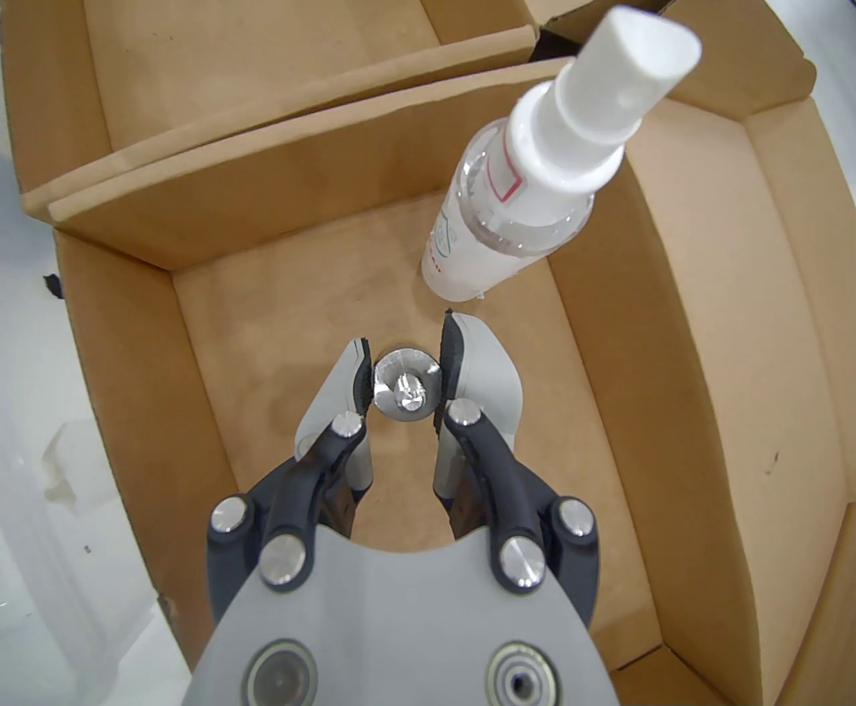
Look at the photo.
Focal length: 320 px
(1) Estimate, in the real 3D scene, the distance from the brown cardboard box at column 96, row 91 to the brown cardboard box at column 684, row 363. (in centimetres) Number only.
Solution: 33.7
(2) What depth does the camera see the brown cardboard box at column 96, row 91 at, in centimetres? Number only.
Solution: 16.6
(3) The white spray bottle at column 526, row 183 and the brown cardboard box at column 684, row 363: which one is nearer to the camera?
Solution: white spray bottle
